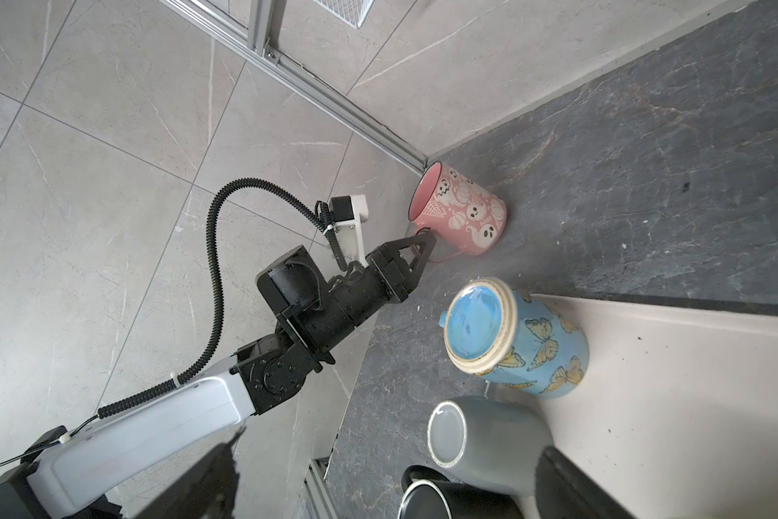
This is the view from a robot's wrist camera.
1. The blue butterfly mug seen at 513,342: how wide?
A. 7 mm
B. 76 mm
C. 16 mm
D. 35 mm
B. 76 mm
2. What's the straight distance from the blue butterfly mug seen at 513,342 over to the pink mug seen at 452,207?
A. 446 mm
B. 215 mm
B. 215 mm
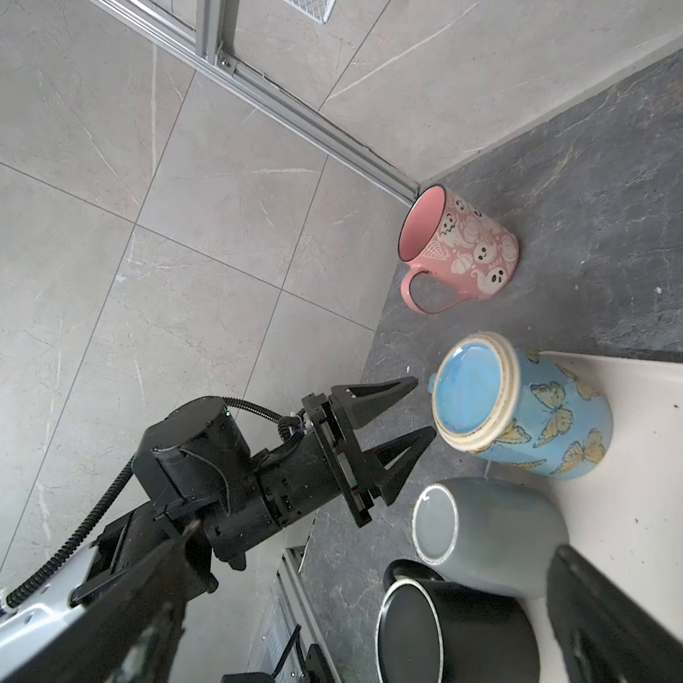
3. What's the straight distance from the blue butterfly mug seen at 518,414 over to the pink mug seen at 454,245?
A. 98 mm
B. 210 mm
C. 143 mm
D. 67 mm
B. 210 mm
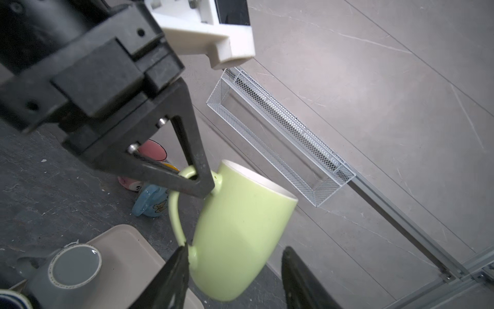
4. What's the straight distance from the light green mug seen at 246,213 over to the blue mug seen at 151,202?
A. 250 mm
B. 369 mm
B. 369 mm
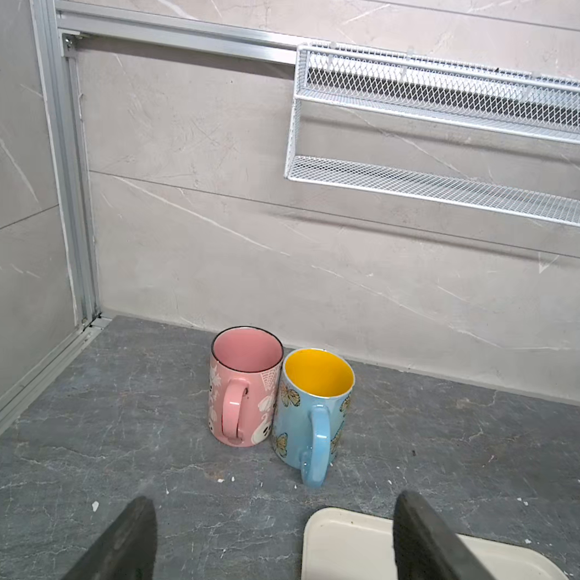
5. What's the straight distance from the pink ceramic mug seen at 245,348 over to the handle seen at 237,384?
A. 88 mm
B. 185 mm
A. 88 mm
